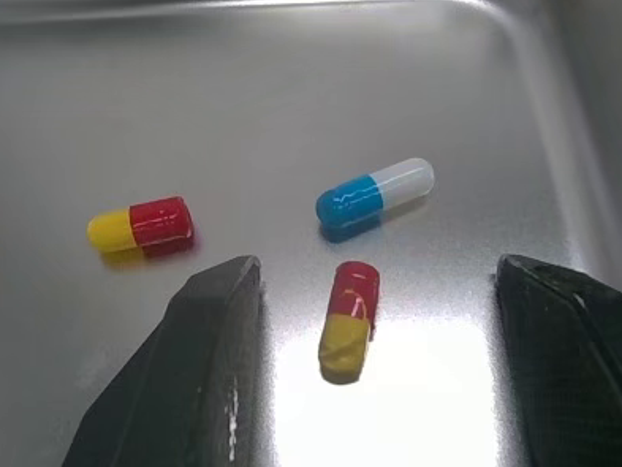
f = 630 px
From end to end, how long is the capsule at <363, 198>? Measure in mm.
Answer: 23
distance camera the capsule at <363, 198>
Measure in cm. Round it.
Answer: 11
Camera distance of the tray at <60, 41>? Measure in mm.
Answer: 148
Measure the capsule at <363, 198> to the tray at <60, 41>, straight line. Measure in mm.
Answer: 89
